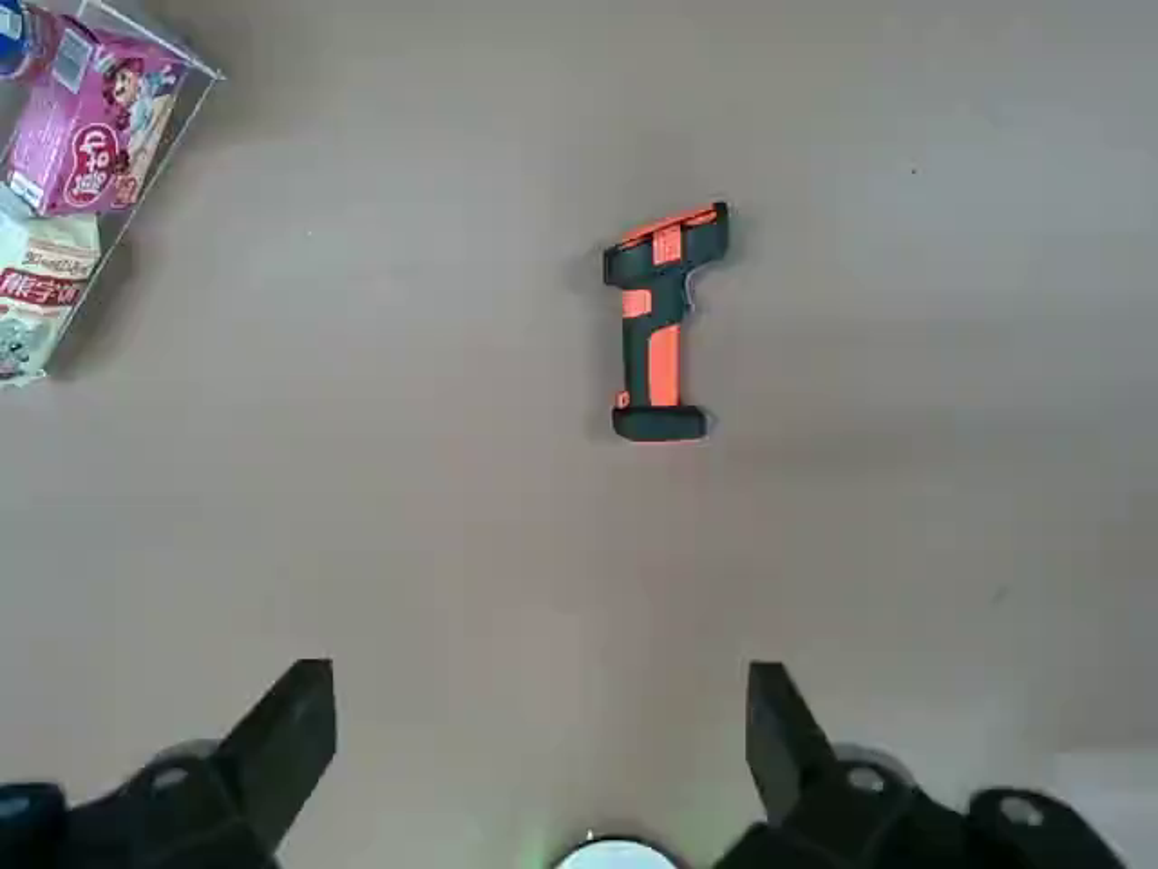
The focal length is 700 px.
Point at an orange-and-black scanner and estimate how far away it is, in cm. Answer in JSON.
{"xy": [654, 261], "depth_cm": 54.7}
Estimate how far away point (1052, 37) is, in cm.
54.6
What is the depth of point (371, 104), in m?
0.570
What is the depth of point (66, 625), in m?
0.683
